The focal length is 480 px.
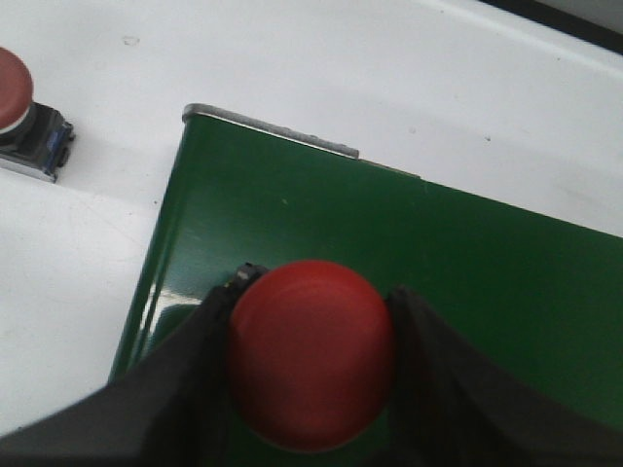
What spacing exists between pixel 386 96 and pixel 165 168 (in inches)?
5.86

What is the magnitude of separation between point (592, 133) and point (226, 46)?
0.267 metres

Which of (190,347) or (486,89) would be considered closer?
(190,347)

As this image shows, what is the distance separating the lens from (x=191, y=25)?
0.294 m

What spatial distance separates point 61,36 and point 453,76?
24.7 centimetres

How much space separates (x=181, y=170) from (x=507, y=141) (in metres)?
0.230

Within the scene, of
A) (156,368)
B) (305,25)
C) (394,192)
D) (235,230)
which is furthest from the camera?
(305,25)

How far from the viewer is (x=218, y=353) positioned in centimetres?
10.3

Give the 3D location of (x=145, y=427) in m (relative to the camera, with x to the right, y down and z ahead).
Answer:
(-0.022, 0.028, 0.063)

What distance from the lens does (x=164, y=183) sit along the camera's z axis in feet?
0.879

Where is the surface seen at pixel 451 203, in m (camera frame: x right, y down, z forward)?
(0.067, -0.004, 0.230)

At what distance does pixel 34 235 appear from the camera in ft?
0.808

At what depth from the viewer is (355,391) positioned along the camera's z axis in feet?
0.343

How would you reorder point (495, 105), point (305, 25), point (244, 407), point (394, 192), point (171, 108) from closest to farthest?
1. point (244, 407)
2. point (394, 192)
3. point (171, 108)
4. point (305, 25)
5. point (495, 105)

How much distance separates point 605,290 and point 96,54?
0.300m

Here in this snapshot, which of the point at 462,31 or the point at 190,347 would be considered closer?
the point at 190,347

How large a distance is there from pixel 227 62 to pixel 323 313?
0.226 meters

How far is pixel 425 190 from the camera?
0.228 metres

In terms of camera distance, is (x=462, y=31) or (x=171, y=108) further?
(x=462, y=31)

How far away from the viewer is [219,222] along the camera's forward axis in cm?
20.2

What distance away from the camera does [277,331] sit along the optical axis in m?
0.105

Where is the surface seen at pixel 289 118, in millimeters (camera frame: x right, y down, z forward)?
(-14, -58, 296)

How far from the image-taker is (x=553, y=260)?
236 millimetres
